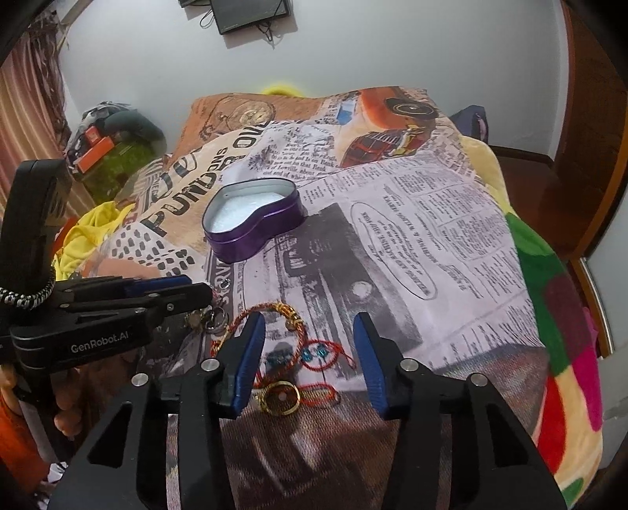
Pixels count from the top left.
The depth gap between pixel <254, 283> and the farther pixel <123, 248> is 3.4 cm.
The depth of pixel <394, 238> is 19.2 cm.
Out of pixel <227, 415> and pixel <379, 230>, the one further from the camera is pixel <379, 230>.
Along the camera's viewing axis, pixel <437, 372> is 10.9 cm out.
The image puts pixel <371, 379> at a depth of 8.0 cm.
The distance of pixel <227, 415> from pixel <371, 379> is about 5.2 cm.
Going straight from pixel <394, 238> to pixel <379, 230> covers 1.6 cm.
